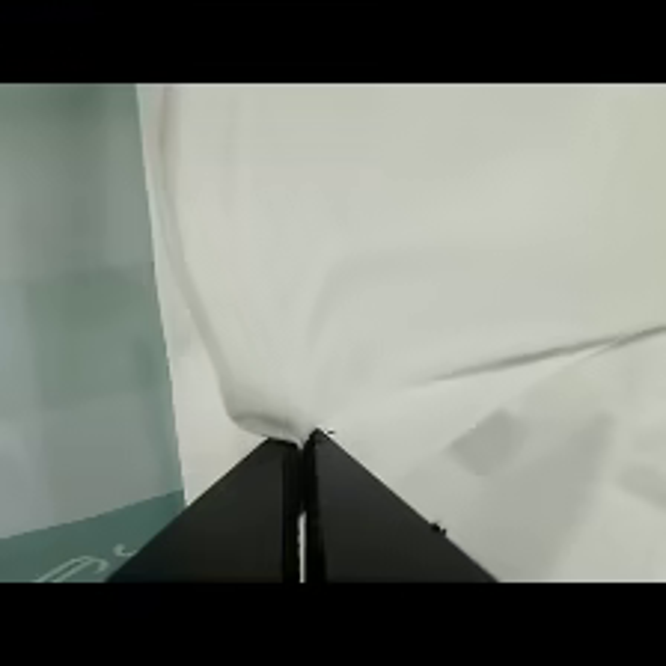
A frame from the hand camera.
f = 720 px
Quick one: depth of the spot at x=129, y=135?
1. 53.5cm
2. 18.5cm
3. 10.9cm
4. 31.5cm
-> 2
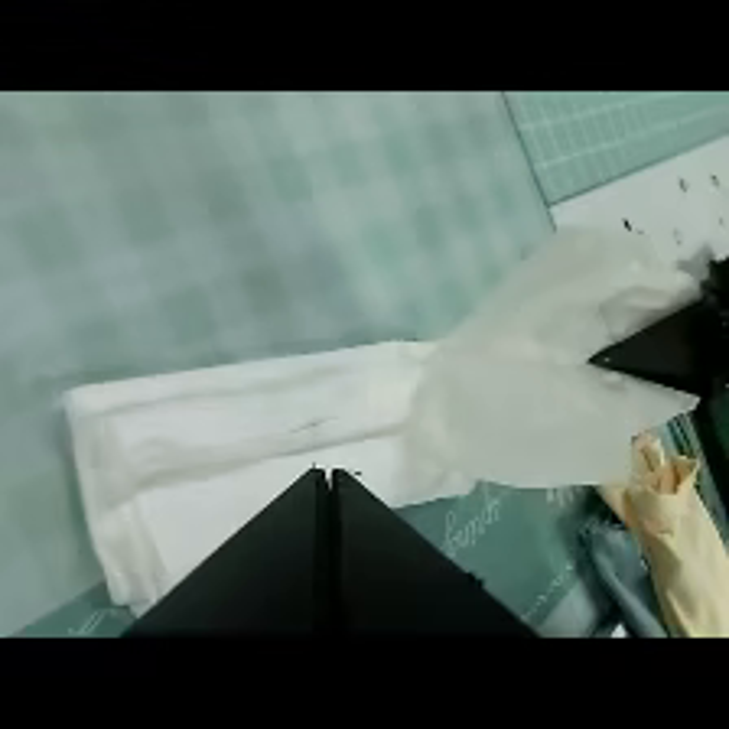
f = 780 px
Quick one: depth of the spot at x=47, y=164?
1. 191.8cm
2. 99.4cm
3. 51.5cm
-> 3
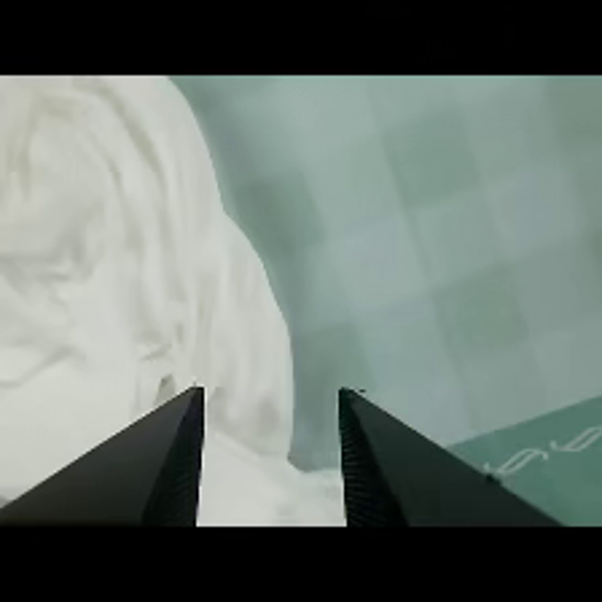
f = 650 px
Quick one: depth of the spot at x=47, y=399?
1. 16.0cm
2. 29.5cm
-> 2
